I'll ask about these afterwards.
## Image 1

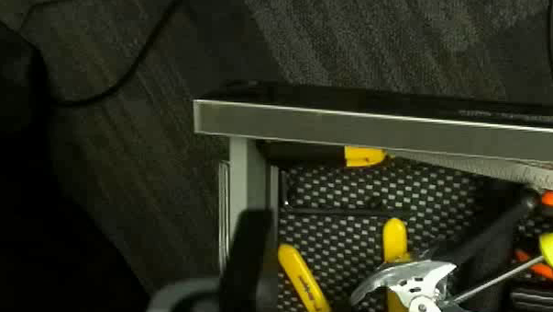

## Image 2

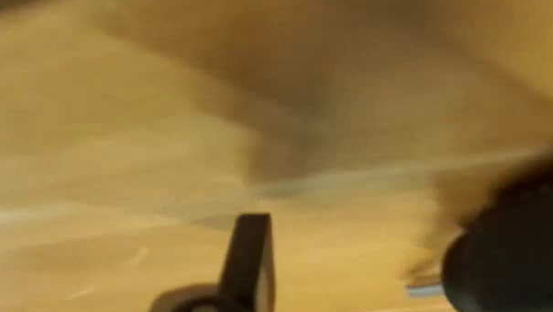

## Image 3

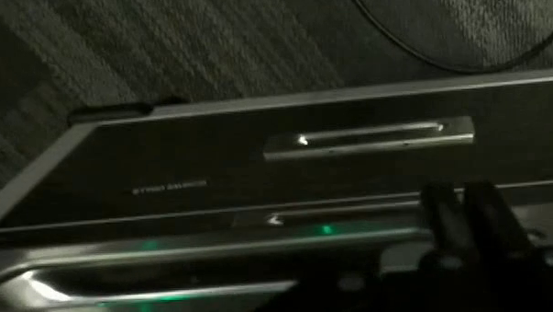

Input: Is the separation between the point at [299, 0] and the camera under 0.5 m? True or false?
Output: False.
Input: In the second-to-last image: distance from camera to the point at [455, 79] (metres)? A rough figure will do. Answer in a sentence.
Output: Its depth is about 0.1 m.
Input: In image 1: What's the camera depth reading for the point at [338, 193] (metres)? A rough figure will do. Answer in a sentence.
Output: I'd estimate 0.4 m.
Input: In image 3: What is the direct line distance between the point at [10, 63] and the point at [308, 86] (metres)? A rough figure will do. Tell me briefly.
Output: Just about 0.5 m.
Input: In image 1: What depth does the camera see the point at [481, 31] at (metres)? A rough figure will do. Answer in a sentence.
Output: It's about 1.2 m away.
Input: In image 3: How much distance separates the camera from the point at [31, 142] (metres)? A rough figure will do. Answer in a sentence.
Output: I'd estimate 1.2 m.
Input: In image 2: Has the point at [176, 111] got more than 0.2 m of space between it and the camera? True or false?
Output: False.
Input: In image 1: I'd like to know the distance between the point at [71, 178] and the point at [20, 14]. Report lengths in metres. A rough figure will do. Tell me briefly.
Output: Around 0.3 m, point to point.
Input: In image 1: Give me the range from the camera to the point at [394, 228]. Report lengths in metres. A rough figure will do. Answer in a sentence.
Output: The point at [394, 228] sits about 0.4 m away.
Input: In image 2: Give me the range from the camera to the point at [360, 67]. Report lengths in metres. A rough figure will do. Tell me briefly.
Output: About 0.1 m from the camera.
